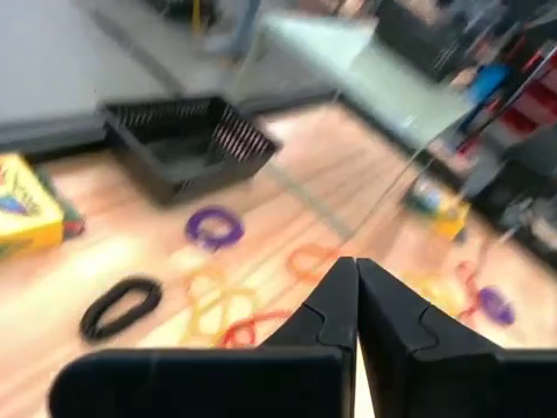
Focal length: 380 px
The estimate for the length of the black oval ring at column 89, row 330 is 6.2 centimeters.
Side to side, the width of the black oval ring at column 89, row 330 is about 2.9 centimeters.
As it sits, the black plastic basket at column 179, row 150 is 5.1 centimeters tall.
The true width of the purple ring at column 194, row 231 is 4.9 centimeters.
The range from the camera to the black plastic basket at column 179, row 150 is 42.3 centimeters.
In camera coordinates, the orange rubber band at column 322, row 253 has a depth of 41.4 centimeters.
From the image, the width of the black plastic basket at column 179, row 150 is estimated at 15.9 centimeters.
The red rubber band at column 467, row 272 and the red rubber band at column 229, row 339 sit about 36.7 centimeters from each other.
